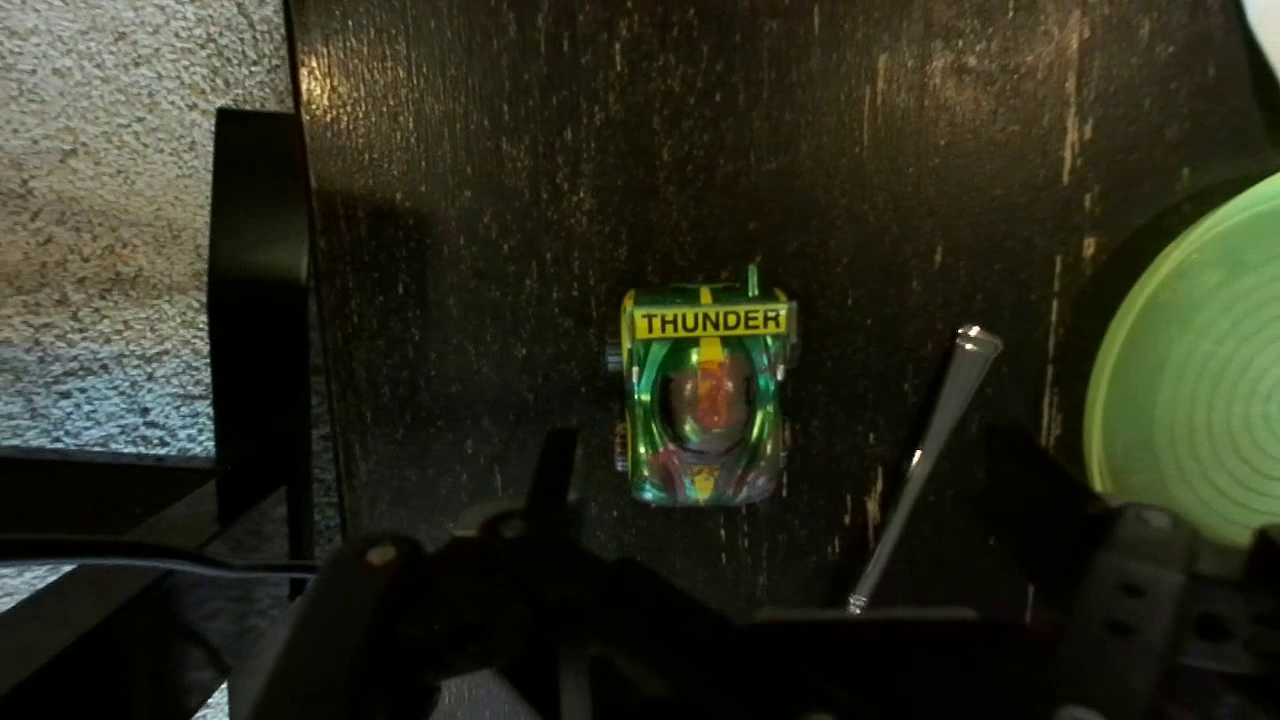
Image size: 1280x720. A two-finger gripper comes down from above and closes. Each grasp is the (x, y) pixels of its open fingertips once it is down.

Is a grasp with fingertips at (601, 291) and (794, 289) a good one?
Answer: Yes

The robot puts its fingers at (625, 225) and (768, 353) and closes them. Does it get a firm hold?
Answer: No

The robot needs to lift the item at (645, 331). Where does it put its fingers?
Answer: [[591, 372], [801, 373]]

